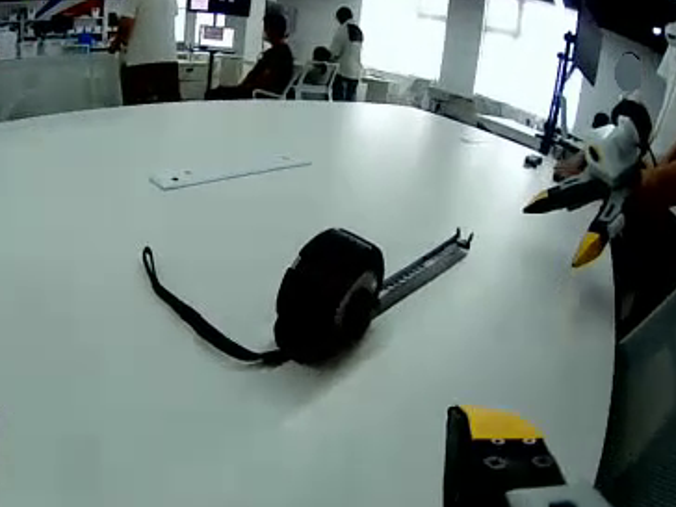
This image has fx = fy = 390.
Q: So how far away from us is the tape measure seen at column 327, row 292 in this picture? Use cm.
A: 25.7 cm.
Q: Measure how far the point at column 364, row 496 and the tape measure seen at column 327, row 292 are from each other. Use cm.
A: 13.4 cm.
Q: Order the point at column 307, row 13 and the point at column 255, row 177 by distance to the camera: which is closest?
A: The point at column 255, row 177.
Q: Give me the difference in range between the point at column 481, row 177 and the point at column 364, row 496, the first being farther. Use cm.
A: 78.1 cm.
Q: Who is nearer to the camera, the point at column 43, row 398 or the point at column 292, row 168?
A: The point at column 43, row 398.
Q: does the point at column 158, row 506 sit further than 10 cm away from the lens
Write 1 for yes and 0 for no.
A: 1
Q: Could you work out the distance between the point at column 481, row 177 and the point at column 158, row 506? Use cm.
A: 100.5 cm.
